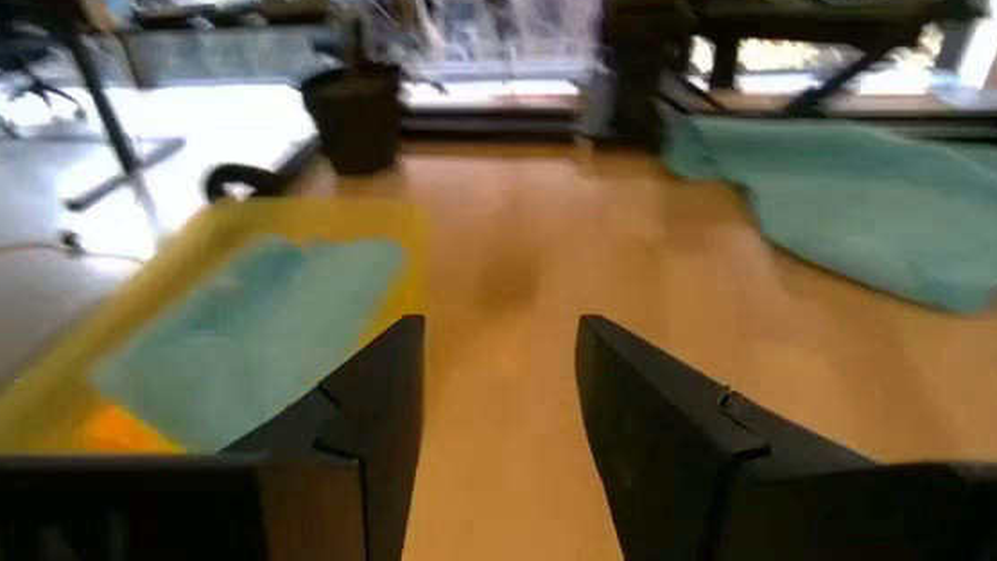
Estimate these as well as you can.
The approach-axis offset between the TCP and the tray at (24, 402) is 170 mm.
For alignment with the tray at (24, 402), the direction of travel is left.
